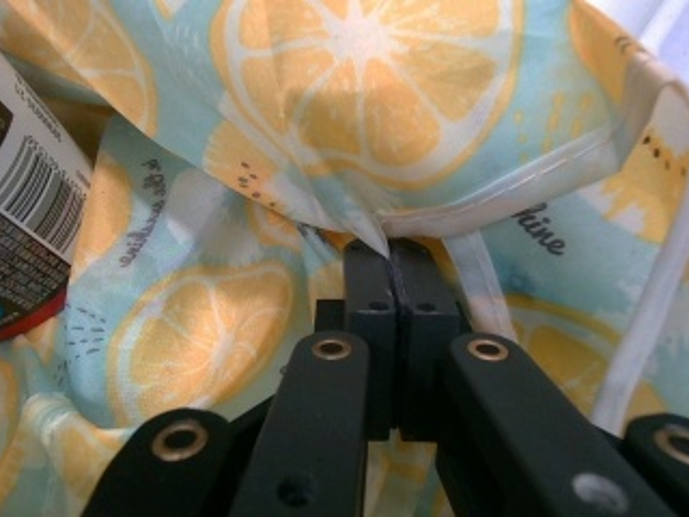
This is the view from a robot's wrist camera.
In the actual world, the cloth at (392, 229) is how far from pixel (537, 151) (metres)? 0.031 metres
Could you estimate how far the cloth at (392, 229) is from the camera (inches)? 3.8 inches
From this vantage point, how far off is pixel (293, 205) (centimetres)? 9.5 centimetres
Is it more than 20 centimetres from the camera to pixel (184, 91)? no
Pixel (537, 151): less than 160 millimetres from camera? yes
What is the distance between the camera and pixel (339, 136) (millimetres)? 87 millimetres
